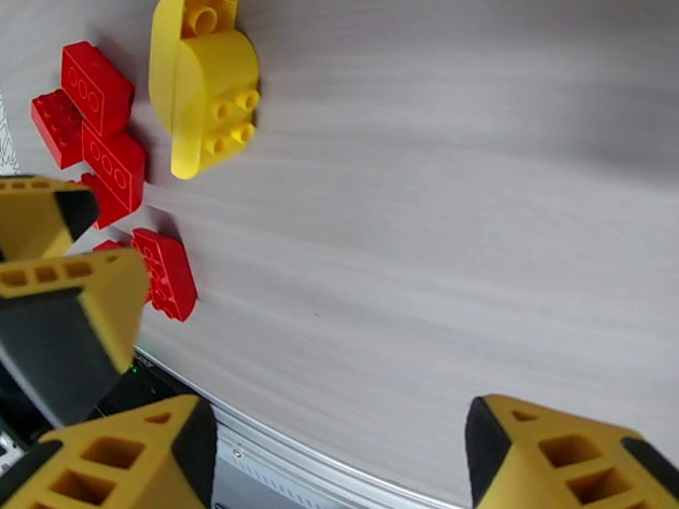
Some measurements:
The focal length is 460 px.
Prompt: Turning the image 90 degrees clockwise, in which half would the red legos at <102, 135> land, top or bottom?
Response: top

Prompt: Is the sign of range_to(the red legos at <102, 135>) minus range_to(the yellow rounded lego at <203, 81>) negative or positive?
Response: positive

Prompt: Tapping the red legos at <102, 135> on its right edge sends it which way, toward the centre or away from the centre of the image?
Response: away from the centre

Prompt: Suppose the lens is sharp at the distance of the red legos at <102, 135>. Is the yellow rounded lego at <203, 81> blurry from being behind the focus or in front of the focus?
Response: in front of the focus

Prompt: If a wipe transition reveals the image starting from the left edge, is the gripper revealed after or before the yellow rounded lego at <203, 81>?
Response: after

